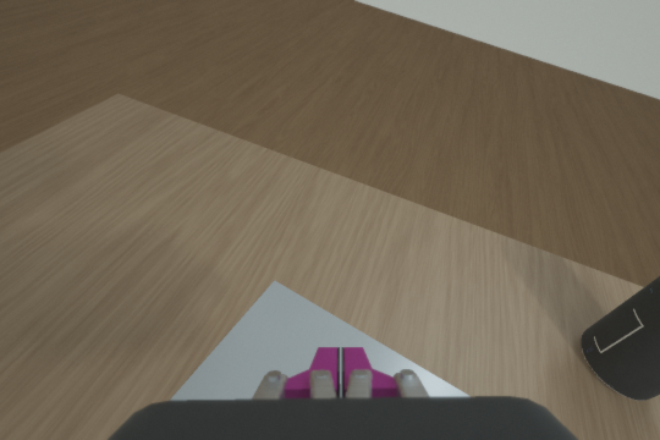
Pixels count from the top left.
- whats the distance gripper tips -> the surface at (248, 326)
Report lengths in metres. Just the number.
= 0.152
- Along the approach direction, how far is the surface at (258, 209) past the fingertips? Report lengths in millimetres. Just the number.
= 226
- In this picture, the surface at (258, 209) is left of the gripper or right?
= left
